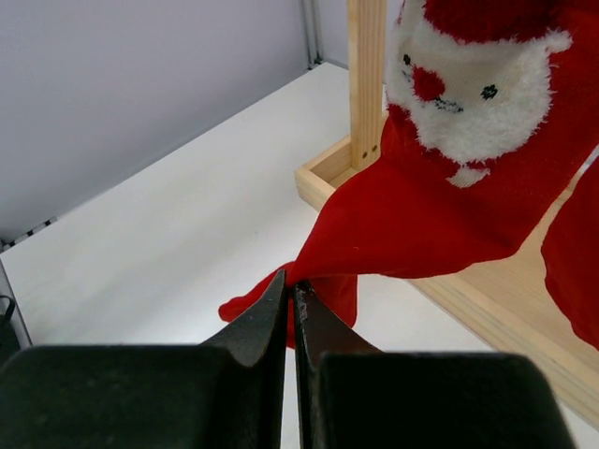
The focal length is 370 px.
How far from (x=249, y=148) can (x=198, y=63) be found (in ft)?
0.667

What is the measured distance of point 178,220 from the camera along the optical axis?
54.8cm

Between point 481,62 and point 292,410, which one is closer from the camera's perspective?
point 481,62

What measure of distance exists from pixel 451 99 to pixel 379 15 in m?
0.371

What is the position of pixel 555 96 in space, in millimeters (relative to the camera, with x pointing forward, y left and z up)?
(82, -58, 30)

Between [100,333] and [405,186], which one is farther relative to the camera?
[100,333]

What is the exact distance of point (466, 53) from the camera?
8.5cm

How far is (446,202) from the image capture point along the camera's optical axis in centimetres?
11.6

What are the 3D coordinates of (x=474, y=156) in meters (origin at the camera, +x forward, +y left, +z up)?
(0.100, -0.048, 0.019)

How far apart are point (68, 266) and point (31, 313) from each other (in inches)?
3.02

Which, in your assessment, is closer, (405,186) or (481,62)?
(481,62)

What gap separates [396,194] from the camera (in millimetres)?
124

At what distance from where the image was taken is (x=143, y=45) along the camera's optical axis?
0.605 meters

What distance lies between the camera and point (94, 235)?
1.815 ft

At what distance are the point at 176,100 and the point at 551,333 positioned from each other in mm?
682

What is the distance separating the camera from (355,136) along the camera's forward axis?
0.515 metres

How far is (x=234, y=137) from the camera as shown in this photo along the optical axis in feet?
2.172

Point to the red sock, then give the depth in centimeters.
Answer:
(412,224), 12.0 centimeters
